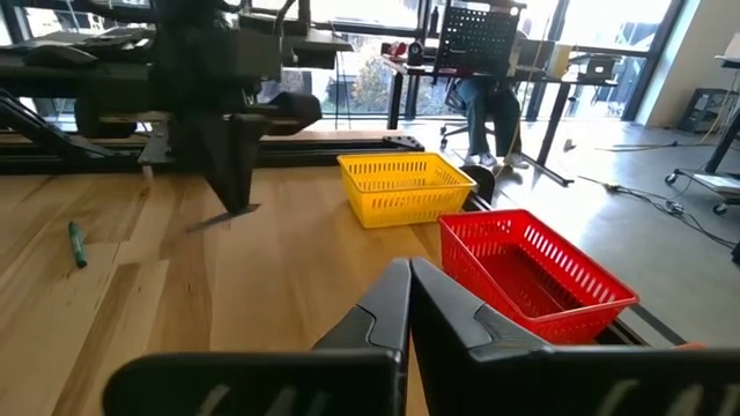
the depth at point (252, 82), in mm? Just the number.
302
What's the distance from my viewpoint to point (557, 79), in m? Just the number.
2.517
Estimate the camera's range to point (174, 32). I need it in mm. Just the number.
277
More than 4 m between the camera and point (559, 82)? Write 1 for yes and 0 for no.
0
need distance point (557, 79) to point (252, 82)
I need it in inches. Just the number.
106.0
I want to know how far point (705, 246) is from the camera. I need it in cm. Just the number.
222.2
